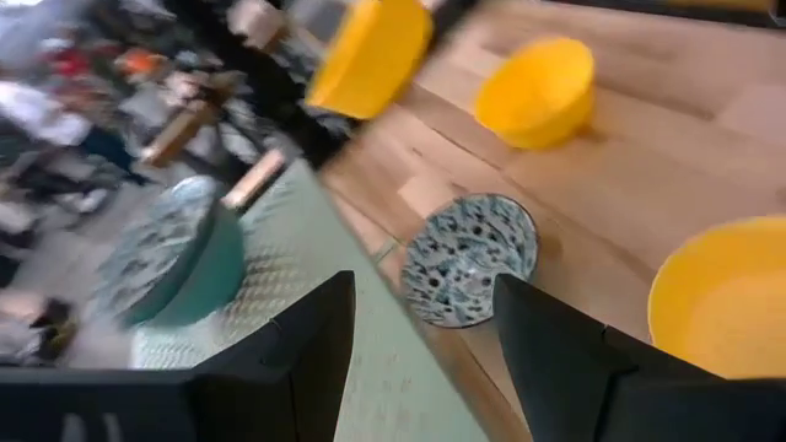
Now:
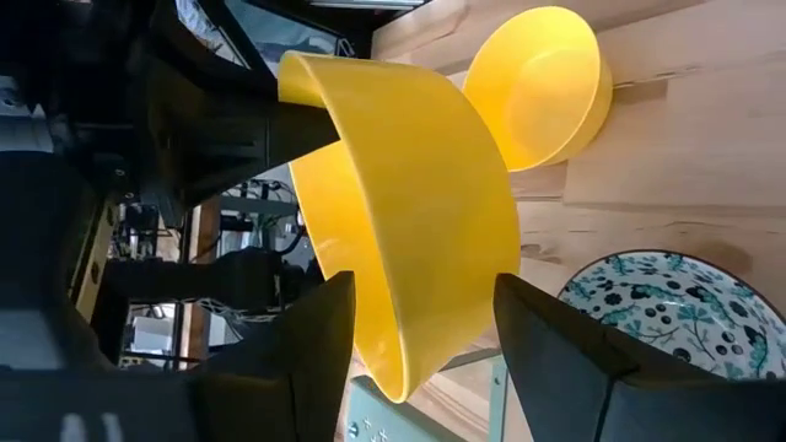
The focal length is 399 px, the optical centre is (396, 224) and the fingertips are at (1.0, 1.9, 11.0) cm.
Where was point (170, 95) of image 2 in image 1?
out of view
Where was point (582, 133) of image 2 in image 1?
[545, 130]
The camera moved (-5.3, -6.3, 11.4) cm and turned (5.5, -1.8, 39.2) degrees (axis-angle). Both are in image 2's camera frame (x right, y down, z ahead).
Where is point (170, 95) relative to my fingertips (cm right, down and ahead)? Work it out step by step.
Same point in image 1: out of view, so can't triangulate
Depth ~ 14.2 cm
Right of the camera ~ -8.2 cm
Down from the camera ~ -4.7 cm
Offset = (right, down, depth) - fingertips = (-8.2, -4.7, 14.2) - (1.0, 1.9, 11.0) = (-9.2, -6.6, 3.2) cm
If I closed now, would that point be between the fingertips? no
